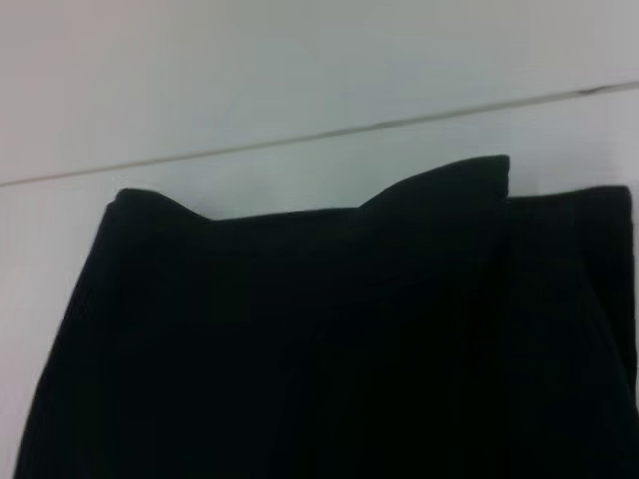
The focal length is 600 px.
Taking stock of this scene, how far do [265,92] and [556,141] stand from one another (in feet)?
0.662

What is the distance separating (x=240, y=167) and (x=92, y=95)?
217mm

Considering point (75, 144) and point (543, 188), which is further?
point (75, 144)

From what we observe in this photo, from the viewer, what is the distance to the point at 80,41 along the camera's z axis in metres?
0.594

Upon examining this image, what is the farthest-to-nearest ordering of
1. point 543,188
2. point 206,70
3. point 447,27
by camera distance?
point 206,70, point 447,27, point 543,188

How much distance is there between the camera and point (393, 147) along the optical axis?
1.091 ft

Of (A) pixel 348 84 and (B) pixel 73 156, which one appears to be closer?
(A) pixel 348 84

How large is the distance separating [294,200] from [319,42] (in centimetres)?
13.1

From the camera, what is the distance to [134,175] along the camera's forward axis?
434mm

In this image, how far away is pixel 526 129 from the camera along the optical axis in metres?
0.301

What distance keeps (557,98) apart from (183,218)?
0.714ft

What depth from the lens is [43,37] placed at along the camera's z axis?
64.4 centimetres

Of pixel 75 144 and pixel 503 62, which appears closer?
pixel 503 62

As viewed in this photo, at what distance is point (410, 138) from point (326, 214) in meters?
0.062

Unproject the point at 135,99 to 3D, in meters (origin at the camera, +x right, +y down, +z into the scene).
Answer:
(-0.153, -0.114, 0.488)

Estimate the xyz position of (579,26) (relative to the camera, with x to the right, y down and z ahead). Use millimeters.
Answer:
(132, -112, 319)

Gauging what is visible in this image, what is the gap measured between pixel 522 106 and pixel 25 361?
1.080 feet

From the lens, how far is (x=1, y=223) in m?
0.487

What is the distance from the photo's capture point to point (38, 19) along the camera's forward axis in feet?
2.221

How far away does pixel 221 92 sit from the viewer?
17.19 inches

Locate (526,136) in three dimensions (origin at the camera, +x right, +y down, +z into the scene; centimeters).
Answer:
(9.9, -5.1, 29.9)

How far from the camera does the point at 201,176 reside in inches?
15.69

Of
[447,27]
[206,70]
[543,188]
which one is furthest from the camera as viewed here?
[206,70]
